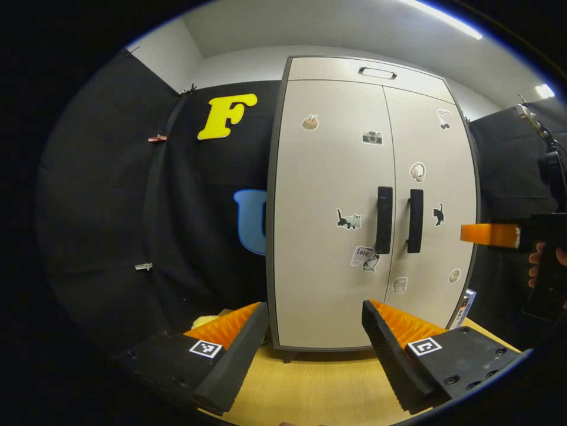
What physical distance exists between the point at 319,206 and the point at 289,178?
90mm

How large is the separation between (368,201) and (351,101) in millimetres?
277

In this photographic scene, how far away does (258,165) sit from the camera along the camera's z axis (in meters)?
0.785

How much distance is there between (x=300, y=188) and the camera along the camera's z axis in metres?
0.377

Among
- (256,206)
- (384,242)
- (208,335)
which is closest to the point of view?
(208,335)

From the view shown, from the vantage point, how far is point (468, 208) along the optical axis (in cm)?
29.5

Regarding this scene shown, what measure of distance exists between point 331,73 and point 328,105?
0.483 ft

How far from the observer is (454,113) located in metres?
0.290

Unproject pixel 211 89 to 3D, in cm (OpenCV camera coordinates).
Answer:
(-45.3, -80.0, 81.2)

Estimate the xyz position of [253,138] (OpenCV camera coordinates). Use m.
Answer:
(-0.147, -0.377, 0.789)

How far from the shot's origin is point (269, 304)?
39.5 cm

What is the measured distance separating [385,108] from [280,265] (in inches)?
19.06

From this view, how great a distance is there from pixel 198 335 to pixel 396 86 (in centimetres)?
64.0

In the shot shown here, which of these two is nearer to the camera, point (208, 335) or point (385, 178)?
point (208, 335)

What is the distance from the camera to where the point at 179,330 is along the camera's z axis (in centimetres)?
78.8

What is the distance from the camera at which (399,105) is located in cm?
33.0

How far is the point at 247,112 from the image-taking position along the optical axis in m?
0.794

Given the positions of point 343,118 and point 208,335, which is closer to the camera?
point 208,335

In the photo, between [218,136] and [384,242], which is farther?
[218,136]

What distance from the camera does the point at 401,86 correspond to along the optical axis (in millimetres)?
330

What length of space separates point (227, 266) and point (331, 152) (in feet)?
2.346

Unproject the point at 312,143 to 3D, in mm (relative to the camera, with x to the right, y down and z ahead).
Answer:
(57, -167, 371)

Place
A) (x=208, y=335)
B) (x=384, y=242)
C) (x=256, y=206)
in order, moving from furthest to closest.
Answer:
(x=256, y=206), (x=384, y=242), (x=208, y=335)
